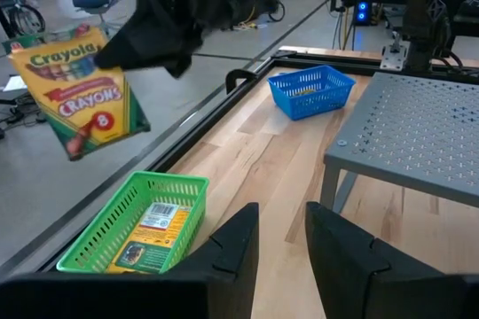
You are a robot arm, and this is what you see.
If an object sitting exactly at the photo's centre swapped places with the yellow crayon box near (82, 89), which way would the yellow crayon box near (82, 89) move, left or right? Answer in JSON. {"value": "right"}
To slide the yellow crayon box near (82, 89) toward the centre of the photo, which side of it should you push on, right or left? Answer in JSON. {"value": "left"}
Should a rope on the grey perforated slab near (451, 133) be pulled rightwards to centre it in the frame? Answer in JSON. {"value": "no"}
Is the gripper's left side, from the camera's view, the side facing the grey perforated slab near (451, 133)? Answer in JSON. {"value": "no"}
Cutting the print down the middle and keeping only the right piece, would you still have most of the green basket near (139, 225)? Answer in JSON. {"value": "no"}
